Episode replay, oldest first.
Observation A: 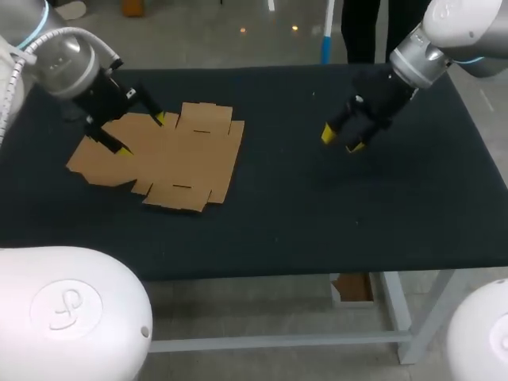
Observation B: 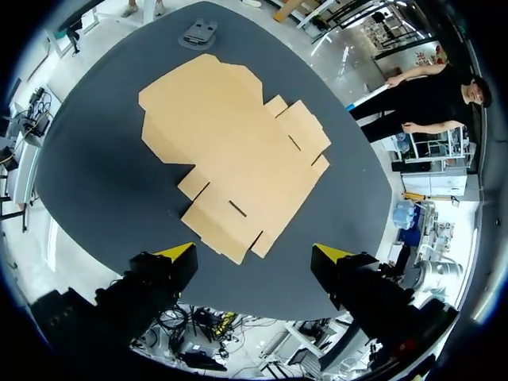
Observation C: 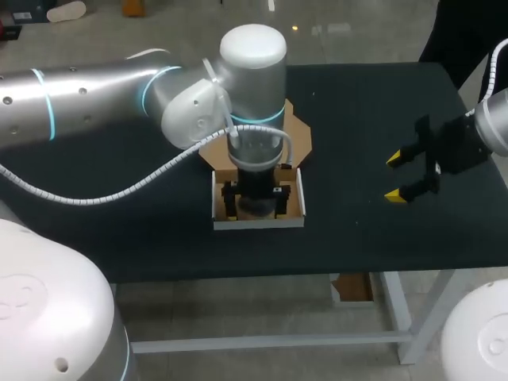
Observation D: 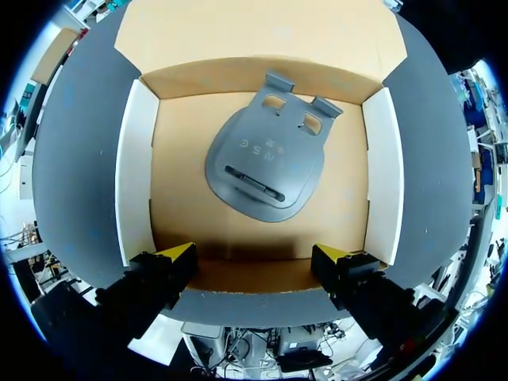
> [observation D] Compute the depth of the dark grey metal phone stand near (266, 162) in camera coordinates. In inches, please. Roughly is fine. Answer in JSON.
{"answer_in": 4}
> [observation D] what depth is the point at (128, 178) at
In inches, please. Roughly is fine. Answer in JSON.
{"answer_in": 4}
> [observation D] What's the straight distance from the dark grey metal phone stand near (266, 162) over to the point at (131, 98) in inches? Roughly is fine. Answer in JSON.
{"answer_in": 4}
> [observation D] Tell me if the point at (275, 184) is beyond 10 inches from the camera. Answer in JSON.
{"answer": false}
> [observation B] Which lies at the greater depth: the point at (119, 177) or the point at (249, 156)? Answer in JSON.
{"answer": "point at (249, 156)"}
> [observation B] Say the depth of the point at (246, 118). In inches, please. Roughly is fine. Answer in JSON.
{"answer_in": 12}
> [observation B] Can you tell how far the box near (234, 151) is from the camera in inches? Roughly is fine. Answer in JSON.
{"answer_in": 12}
